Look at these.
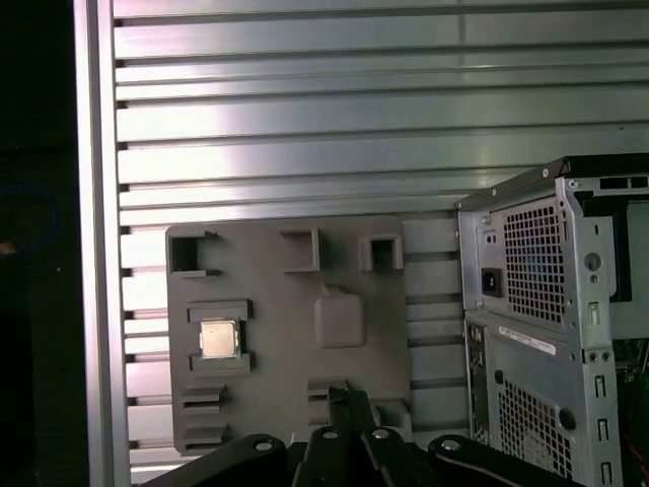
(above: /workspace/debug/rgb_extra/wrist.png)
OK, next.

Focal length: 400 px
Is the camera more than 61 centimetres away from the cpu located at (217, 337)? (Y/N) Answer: N.
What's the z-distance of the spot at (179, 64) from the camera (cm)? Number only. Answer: 38.2
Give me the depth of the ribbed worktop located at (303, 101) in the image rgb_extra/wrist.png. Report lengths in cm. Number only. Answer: 38.4
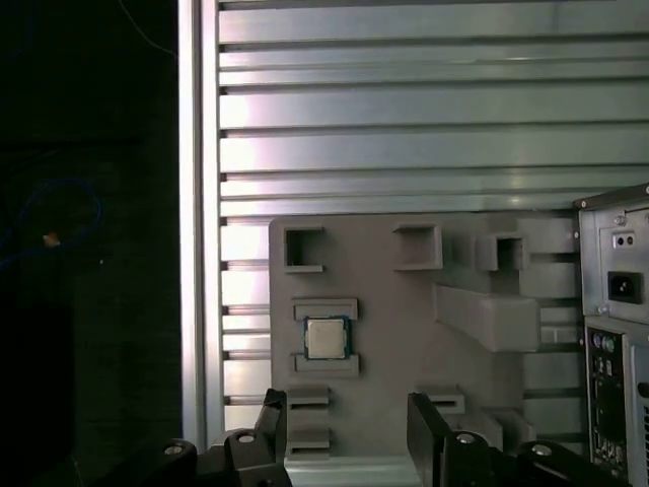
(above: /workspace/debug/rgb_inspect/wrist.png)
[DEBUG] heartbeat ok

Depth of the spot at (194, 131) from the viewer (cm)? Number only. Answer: 36.4
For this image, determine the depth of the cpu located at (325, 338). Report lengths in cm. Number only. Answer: 33.6
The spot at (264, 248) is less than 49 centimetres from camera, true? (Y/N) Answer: Y.
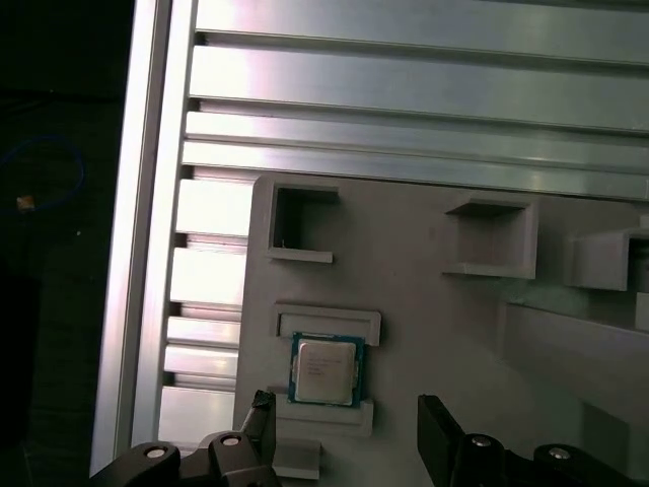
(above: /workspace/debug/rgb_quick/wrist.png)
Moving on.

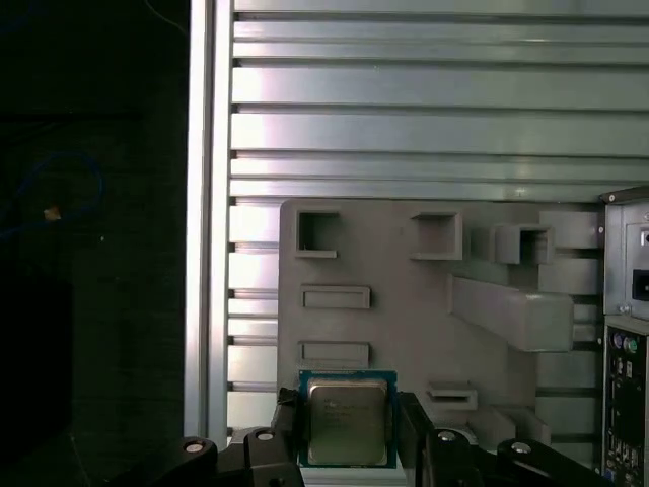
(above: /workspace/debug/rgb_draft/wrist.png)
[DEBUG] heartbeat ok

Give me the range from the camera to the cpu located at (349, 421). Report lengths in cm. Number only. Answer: 14.7
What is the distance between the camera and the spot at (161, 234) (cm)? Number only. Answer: 119.9
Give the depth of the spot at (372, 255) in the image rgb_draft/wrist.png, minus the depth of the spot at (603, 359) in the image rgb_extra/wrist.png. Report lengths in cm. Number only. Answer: 13.0
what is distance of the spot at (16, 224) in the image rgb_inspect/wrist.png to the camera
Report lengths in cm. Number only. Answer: 123.0
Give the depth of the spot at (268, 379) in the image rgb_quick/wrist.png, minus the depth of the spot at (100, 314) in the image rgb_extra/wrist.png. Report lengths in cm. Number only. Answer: -15.4
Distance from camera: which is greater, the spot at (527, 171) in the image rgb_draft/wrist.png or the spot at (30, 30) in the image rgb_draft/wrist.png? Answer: spot at (30, 30) in the image rgb_draft/wrist.png
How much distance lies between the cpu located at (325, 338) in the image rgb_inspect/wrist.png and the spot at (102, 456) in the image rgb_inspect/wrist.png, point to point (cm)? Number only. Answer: 122.6
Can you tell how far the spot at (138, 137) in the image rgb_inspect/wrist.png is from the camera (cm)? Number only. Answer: 123.7
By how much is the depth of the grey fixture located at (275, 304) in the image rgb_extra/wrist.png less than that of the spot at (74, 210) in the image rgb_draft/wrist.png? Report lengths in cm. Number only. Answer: 83.6
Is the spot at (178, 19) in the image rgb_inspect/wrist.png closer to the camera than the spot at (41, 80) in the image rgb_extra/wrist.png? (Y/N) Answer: Y.
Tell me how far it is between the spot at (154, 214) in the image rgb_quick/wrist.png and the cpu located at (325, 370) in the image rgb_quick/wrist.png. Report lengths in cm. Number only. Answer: 13.2
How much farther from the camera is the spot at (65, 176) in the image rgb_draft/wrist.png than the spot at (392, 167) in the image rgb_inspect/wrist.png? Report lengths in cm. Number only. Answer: 84.4
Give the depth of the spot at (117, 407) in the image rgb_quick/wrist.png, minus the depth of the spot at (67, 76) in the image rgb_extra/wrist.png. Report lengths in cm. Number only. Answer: -100.6
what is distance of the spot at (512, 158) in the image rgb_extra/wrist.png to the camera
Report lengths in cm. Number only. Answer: 38.6
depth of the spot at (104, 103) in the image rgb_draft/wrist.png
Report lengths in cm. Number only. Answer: 120.5
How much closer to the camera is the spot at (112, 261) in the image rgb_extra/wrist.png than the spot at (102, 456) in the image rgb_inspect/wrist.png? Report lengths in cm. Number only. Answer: 82.6
